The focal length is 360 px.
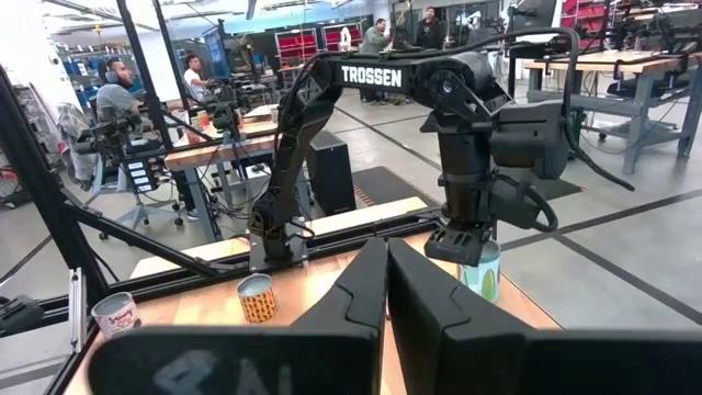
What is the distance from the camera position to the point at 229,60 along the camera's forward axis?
4068mm

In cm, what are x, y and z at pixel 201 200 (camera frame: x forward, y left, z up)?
(198.8, 83.4, -2.8)

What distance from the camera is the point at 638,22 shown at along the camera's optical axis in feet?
10.19

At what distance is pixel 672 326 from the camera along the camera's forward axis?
1.51m

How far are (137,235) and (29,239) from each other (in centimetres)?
358.7

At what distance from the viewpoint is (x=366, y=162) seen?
4.01 meters

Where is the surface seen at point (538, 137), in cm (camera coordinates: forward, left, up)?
(34.4, -18.3, 5.6)

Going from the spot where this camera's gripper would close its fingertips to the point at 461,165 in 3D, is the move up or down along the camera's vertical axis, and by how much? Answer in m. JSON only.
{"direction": "up", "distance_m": 0.053}

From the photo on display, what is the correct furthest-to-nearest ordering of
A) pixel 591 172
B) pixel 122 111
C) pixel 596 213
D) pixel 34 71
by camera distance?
pixel 34 71
pixel 591 172
pixel 596 213
pixel 122 111

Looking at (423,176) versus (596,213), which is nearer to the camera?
(596,213)

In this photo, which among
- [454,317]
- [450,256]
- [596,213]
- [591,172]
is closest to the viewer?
[454,317]

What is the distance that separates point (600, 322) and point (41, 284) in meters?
3.40

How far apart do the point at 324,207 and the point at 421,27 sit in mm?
3283

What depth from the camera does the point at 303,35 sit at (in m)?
4.57

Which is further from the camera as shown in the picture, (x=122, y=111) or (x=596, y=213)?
(x=596, y=213)

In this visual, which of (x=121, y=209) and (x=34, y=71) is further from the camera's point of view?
(x=34, y=71)

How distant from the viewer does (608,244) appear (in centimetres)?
209.8

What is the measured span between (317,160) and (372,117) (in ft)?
10.43

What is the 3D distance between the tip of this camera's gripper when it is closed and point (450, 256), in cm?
31.2

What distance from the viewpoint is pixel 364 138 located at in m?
4.94

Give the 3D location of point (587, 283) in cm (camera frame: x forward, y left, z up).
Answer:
(182.2, -122.9, -45.8)

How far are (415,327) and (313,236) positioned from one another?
774 mm

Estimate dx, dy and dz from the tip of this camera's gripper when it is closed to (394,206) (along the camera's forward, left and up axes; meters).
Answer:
(0.853, -0.109, -0.013)

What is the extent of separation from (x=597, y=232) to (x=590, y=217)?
0.19 meters

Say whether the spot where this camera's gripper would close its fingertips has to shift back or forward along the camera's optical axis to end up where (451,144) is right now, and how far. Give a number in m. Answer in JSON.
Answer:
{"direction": "forward", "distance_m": 0.291}

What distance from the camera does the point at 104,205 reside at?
10.819 ft

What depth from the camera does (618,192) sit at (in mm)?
2677
